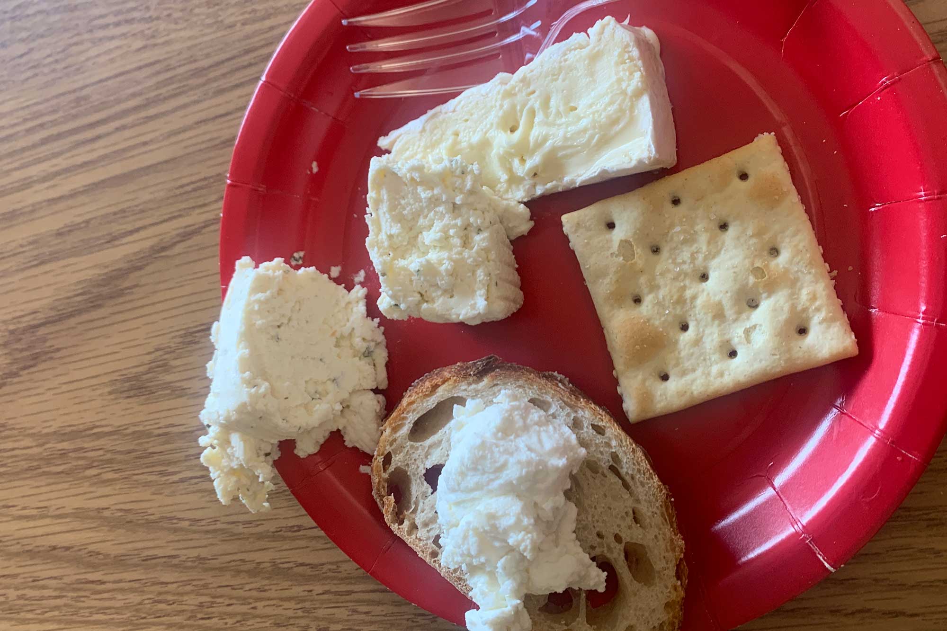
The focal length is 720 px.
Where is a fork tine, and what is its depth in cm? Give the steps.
Pixel: (444, 54)
Edges: (349, 69), (539, 35)
Span in the image = √((539 - 349)² + (69 - 35)²) = 193 px
Real span ≈ 4.3 cm
Distance = focal length × real span / span in the image = 720 × 4.3 / 193 = 16.0 cm
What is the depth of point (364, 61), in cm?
16.2
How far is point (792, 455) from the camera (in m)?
0.151
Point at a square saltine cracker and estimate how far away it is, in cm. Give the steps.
Pixel: (707, 282)
Edges: (594, 299), (824, 265)
Span in the image = √((824 - 594)² + (299 - 265)²) = 232 px
Real span ≈ 4.9 cm
Distance = focal length × real span / span in the image = 720 × 4.9 / 232 = 15.2 cm
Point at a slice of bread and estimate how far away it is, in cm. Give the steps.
Pixel: (595, 492)
Edges: (397, 406), (683, 582)
Span in the image = √((683 - 397)² + (582 - 406)²) = 336 px
Real span ≈ 7.0 cm
Distance = focal length × real span / span in the image = 720 × 7.0 / 336 = 15.0 cm
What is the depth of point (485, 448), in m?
0.134
